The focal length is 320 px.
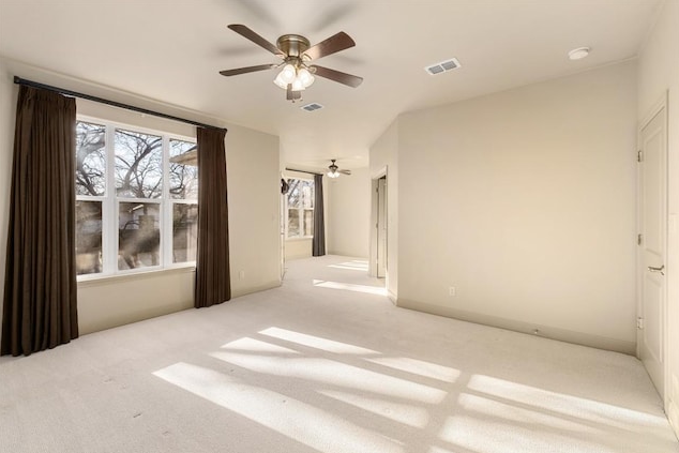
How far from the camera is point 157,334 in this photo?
353 cm

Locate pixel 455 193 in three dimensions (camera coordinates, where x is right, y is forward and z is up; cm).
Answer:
(149, 410, 43)

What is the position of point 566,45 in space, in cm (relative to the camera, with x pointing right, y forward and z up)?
(192, 271, 153)

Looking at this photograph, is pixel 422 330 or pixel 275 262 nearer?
pixel 422 330

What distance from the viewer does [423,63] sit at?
302 cm

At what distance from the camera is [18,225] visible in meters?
3.03

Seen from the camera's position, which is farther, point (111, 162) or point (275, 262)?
point (275, 262)

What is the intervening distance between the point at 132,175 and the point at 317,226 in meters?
6.11

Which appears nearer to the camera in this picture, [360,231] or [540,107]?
[540,107]

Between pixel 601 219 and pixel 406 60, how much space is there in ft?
8.02

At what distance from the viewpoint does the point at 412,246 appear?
4.52 metres

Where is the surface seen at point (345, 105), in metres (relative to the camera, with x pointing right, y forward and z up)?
(0.08, 4.16, 1.58)

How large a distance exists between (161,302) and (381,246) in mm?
4196

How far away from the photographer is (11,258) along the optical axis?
302 cm

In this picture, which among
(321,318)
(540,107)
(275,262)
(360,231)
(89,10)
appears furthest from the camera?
(360,231)

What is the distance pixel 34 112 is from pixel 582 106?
213 inches

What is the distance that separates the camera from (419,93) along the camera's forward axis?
3.77 metres

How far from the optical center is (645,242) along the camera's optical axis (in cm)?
276

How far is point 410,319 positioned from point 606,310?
1989mm

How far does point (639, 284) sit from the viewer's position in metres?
2.91

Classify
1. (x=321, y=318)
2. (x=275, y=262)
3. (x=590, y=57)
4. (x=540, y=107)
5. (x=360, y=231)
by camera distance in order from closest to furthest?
(x=590, y=57) → (x=540, y=107) → (x=321, y=318) → (x=275, y=262) → (x=360, y=231)

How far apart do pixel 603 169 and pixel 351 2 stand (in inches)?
112

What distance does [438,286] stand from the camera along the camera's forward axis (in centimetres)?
426
